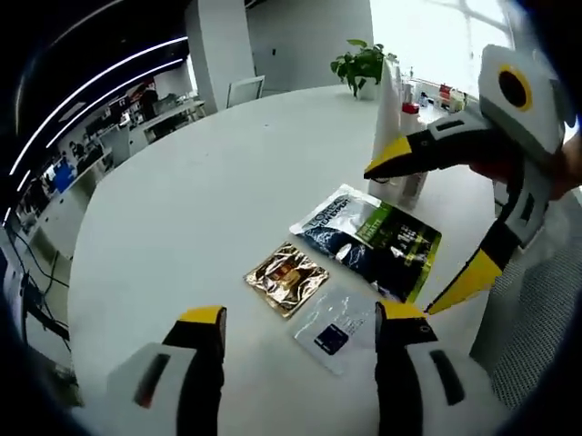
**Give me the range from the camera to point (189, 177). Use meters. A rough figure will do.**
0.36

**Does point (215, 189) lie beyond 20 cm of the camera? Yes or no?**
Yes

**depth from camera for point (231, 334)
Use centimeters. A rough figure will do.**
15

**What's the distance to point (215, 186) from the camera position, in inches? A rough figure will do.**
13

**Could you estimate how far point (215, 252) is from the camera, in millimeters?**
216

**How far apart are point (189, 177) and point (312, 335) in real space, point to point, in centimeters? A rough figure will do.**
38

